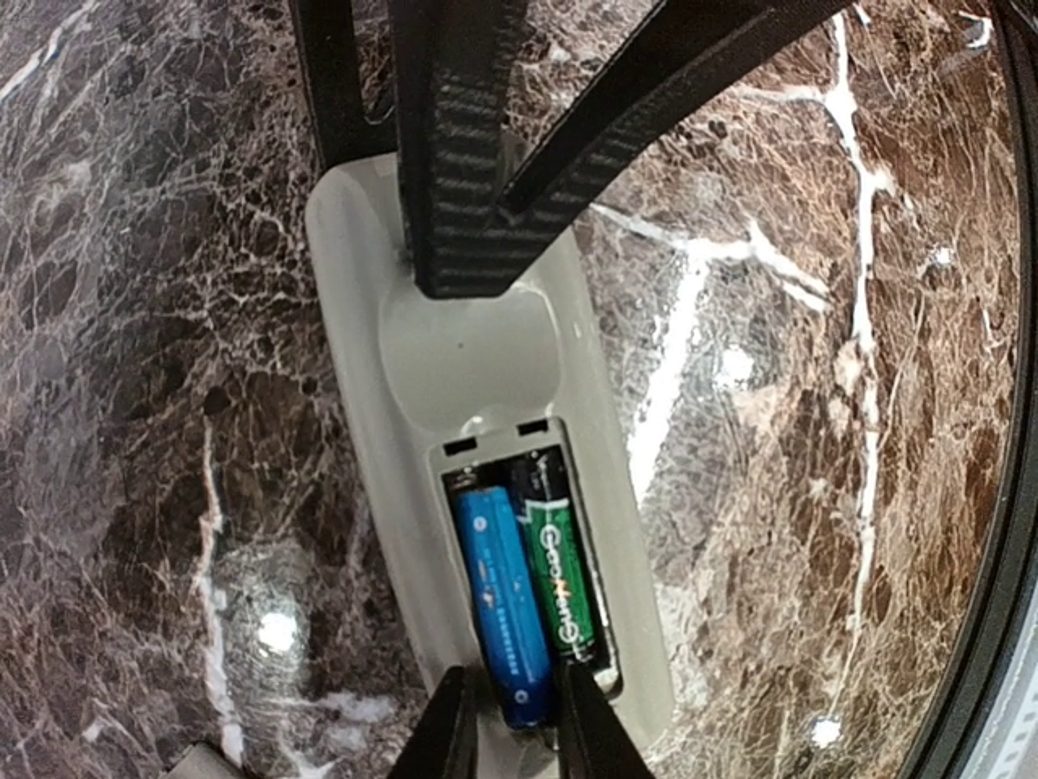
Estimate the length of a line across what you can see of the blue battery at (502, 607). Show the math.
True span ≈ 1.0 cm
Opposite edges: (478, 614), (535, 600)
Apparent span = √((535 - 478)² + (614 - 600)²) = 59 px
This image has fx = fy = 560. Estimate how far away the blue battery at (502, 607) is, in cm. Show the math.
Depth = focal length × true span / apparent span = 560 × 1.0 / 59 = 9.5 cm
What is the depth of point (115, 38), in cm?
10.1
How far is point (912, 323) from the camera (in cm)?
13.8
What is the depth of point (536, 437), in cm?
9.5
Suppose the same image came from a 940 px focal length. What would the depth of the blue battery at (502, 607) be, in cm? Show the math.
Depth = focal length × true span / apparent span = 940 × 1.0 / 59 = 15.9 cm
